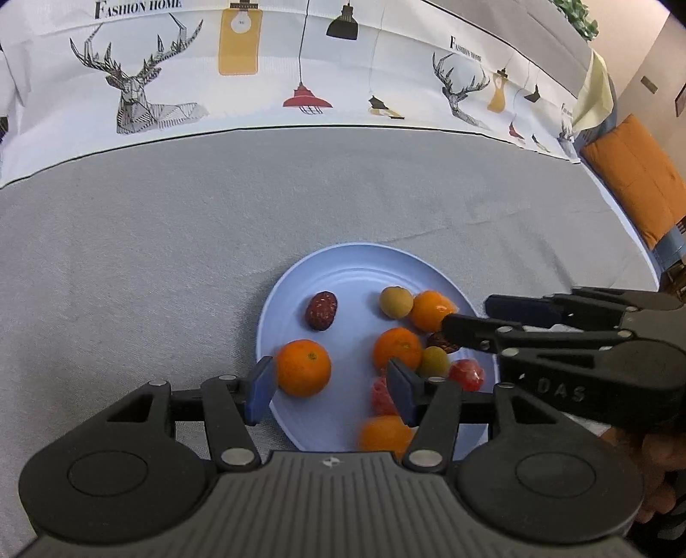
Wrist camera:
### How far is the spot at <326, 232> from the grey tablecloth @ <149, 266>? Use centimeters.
They're about 16.7 cm apart.

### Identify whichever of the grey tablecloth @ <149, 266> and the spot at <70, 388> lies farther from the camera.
The grey tablecloth @ <149, 266>.

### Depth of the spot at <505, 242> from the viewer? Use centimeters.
Depth: 39.4 cm.

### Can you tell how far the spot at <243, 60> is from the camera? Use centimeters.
About 37.3 cm.

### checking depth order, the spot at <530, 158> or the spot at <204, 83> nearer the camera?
The spot at <204, 83> is closest.

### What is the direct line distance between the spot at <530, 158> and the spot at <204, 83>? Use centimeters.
approx 73.5 cm

